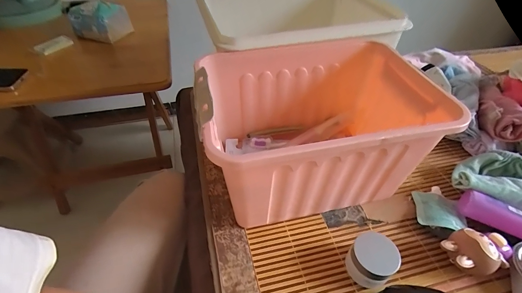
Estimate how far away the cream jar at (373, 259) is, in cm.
33.8
